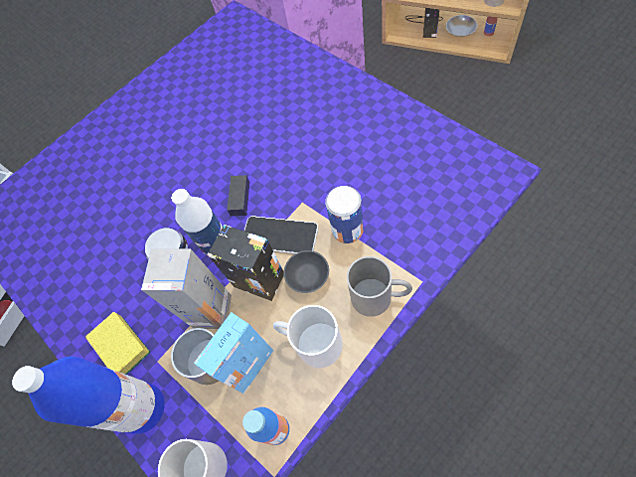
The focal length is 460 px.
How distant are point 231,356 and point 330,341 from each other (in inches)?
8.48

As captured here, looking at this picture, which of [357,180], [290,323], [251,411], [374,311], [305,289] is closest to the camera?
[251,411]

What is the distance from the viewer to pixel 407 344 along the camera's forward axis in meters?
1.581

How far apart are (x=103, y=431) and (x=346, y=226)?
4.156 feet

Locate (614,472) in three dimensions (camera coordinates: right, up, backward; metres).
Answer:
(0.864, -0.681, -1.340)

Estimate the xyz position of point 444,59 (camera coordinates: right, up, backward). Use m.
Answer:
(0.589, 0.835, -2.141)

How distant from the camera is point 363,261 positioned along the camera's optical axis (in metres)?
0.819

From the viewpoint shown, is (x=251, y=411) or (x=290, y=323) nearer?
(x=251, y=411)

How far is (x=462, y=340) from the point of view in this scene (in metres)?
1.563

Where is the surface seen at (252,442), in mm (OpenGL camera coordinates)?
(-112, -352, -794)

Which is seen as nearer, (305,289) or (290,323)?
(290,323)

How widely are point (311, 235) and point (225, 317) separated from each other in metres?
0.239

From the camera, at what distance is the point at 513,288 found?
1619 millimetres

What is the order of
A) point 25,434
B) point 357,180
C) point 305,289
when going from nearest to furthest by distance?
point 305,289 → point 357,180 → point 25,434

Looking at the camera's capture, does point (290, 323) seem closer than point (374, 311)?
Yes

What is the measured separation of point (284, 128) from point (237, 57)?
0.961 ft

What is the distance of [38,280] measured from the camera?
998 millimetres

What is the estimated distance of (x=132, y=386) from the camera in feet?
2.450

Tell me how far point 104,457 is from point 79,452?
3.86 inches

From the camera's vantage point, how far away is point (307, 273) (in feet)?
3.011

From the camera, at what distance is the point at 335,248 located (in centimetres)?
93.9

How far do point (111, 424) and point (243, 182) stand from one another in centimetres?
53.1

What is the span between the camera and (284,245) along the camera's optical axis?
94.8cm
